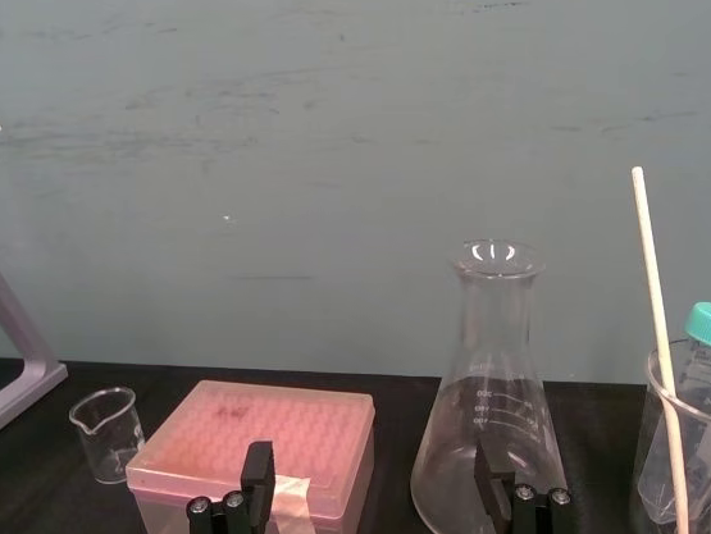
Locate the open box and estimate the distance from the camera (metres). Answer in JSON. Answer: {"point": null, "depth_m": null}
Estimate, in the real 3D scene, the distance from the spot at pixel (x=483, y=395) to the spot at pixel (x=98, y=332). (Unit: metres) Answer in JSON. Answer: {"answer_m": 0.726}
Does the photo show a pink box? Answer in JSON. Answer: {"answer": true}
